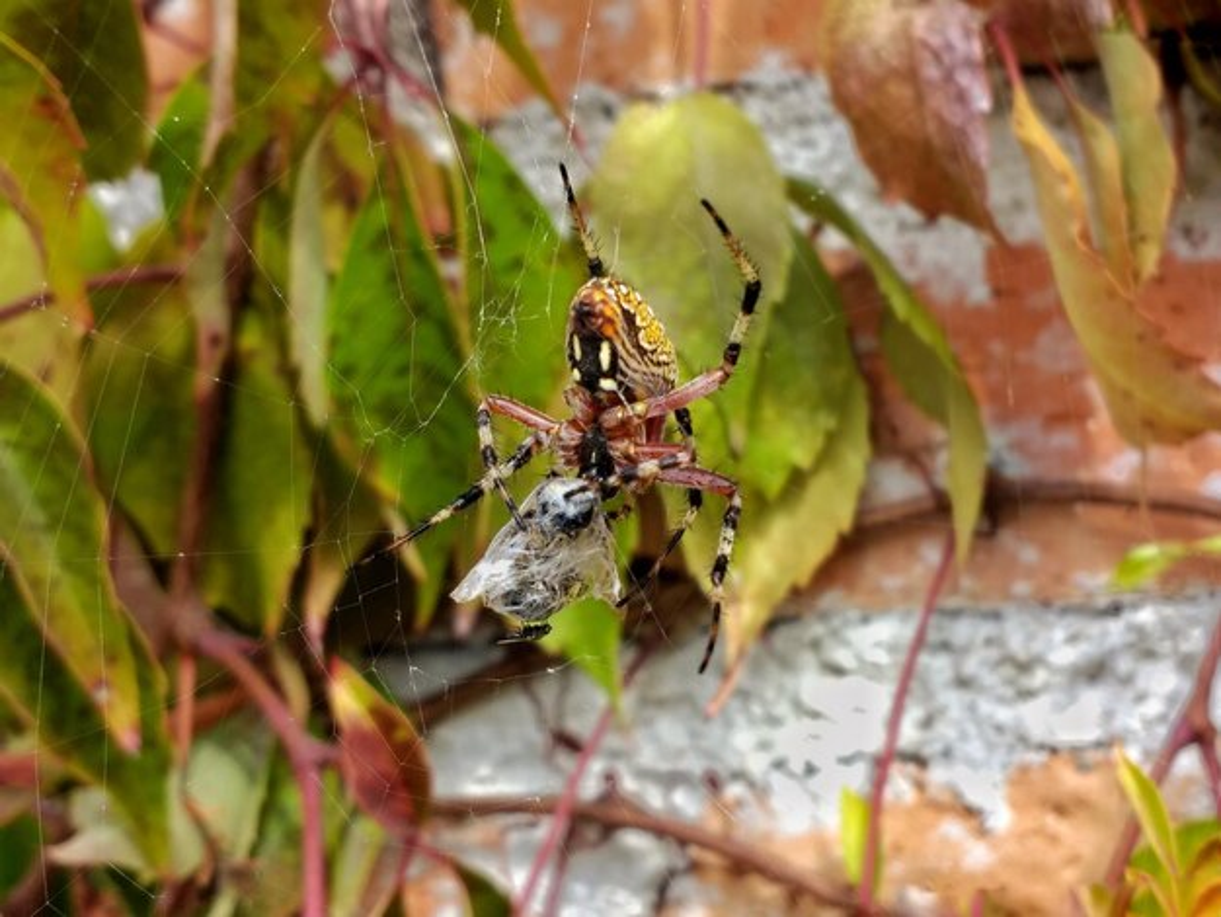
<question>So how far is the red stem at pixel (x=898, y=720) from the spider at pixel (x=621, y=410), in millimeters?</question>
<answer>approx 70 millimeters</answer>
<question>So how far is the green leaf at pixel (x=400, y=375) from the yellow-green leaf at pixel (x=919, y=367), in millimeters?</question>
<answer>approx 70 millimeters</answer>
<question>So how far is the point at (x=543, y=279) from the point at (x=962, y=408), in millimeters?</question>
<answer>approx 62 millimeters</answer>
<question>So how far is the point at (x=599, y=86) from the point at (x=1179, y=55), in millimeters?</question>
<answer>approx 75 millimeters</answer>
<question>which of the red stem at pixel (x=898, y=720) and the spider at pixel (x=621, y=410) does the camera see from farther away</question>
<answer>The red stem is the more distant one.</answer>
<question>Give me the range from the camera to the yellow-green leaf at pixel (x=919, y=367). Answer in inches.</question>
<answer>10.2 inches or so.</answer>
